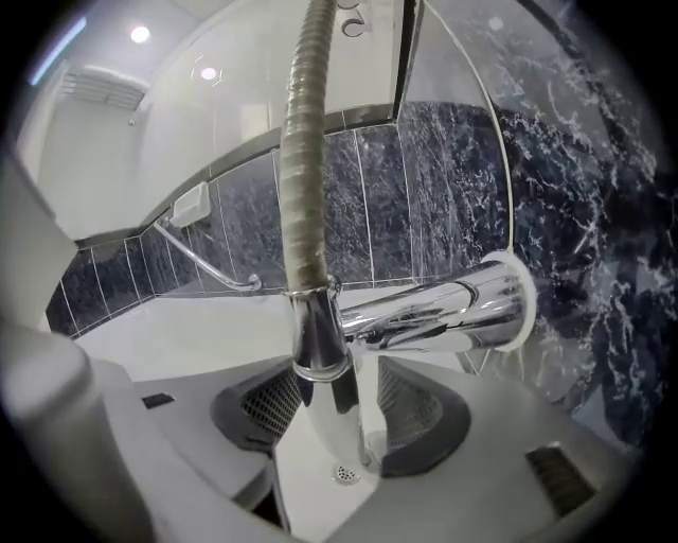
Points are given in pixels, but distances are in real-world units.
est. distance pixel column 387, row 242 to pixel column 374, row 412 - 354mm.
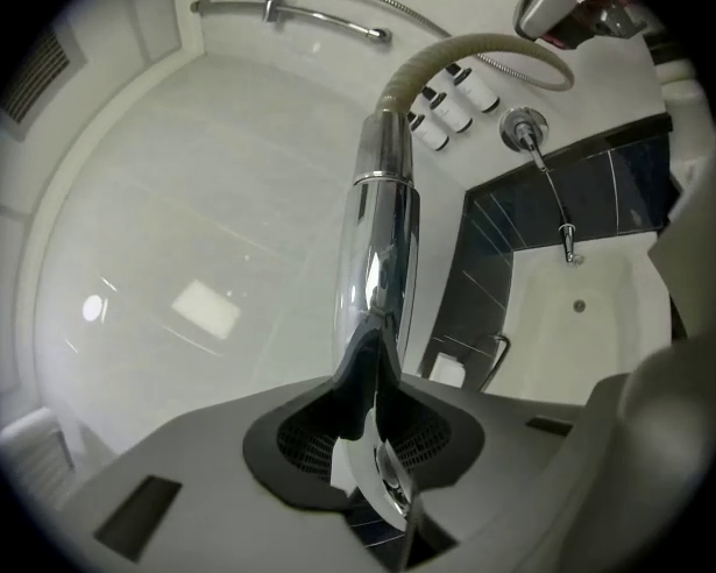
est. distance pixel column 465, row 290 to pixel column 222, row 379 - 728mm.
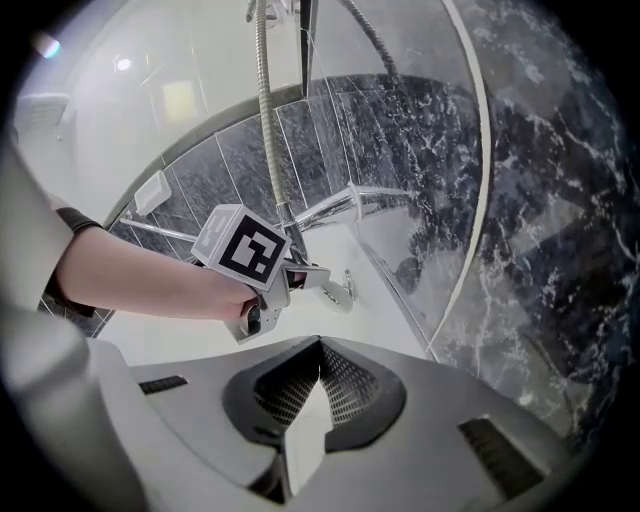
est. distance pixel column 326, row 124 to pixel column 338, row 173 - 114mm.
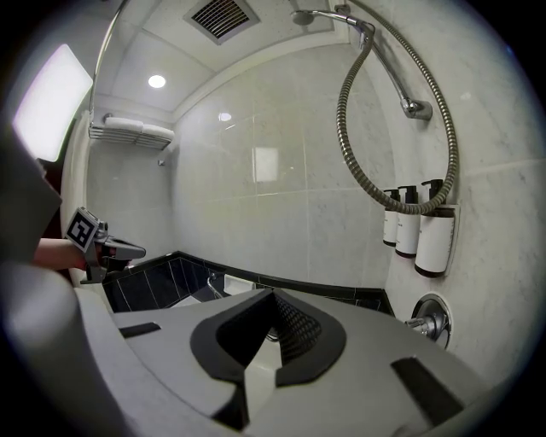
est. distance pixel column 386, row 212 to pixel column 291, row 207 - 342mm.
